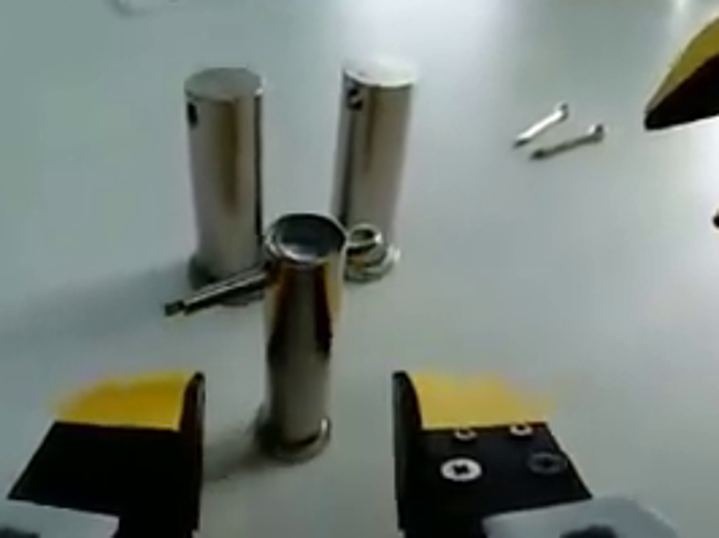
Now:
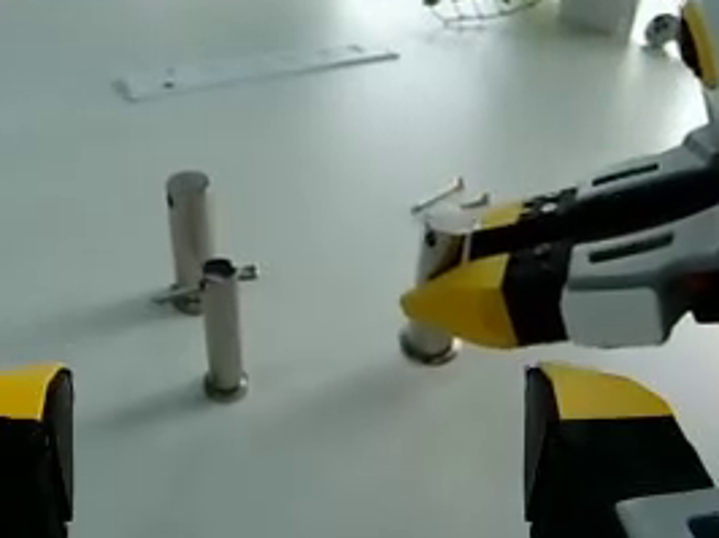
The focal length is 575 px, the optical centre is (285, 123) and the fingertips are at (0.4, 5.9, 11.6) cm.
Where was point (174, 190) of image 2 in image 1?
[197, 95]
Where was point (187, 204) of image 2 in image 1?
[219, 119]
